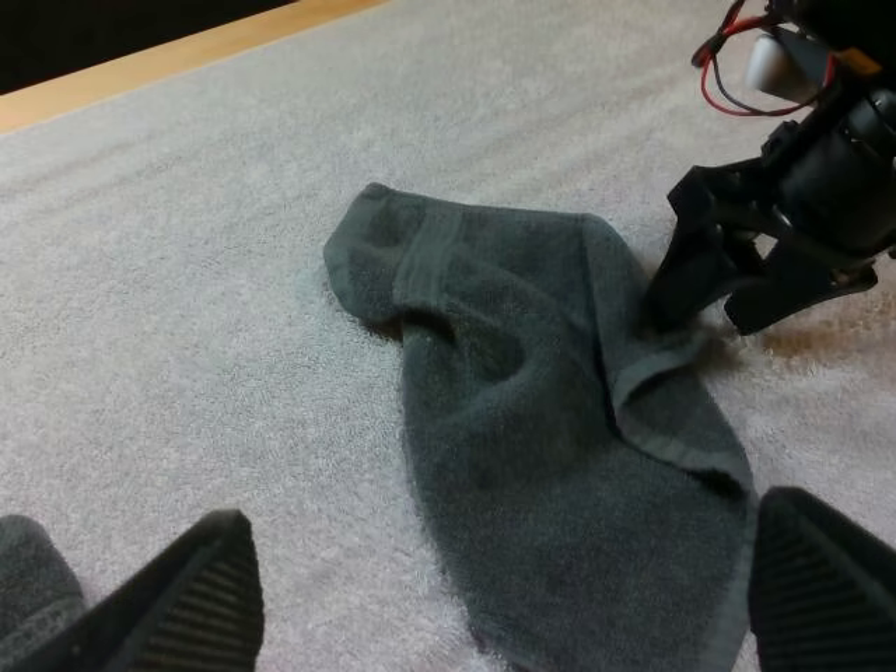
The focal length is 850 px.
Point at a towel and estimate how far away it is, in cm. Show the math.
Location: (580, 469)
Endpoints: (412, 481), (691, 371)
Apparent size = √((691 - 412)² + (481 - 371)²) = 300 px
Real size ≈ 15.5 cm
Distance = focal length × real size / apparent size = 850 × 15.5 / 300 = 43.9 cm
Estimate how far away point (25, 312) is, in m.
0.49
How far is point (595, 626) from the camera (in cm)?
36.0
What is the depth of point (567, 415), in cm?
43.1
